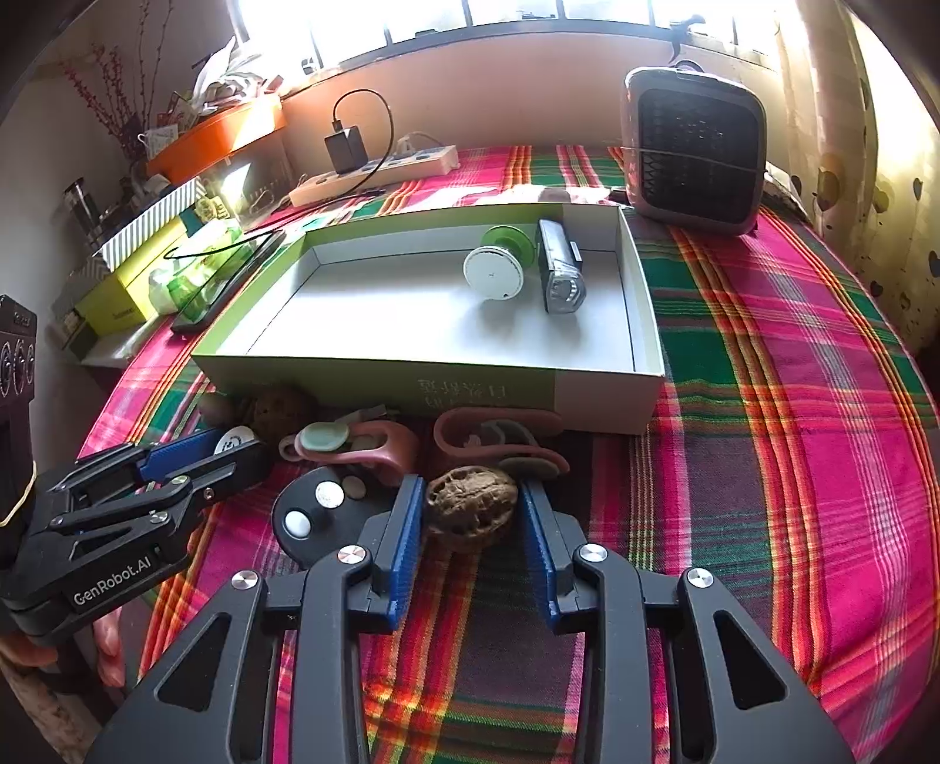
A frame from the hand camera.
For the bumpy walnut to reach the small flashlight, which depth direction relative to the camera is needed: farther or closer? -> farther
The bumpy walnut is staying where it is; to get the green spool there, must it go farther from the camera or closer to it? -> closer
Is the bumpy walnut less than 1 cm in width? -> No.
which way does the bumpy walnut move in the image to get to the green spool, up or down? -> up
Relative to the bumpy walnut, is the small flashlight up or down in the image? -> up
